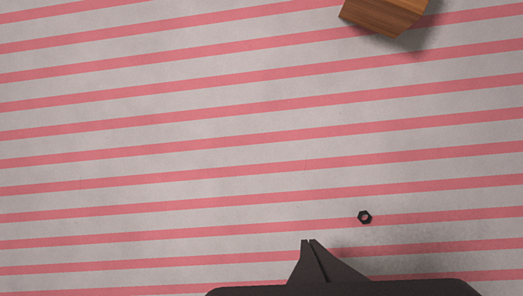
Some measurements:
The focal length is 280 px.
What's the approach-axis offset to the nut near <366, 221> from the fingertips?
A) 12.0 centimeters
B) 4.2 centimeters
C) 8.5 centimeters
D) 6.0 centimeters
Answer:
D
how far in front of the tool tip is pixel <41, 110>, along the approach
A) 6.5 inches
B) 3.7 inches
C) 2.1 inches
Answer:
B
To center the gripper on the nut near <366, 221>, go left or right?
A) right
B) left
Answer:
A
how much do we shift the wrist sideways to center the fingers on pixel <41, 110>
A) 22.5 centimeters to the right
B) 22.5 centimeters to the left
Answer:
B
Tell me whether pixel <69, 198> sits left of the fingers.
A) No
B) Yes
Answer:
B
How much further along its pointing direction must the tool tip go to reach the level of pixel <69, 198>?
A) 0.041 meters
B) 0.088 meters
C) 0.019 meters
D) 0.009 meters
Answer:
B
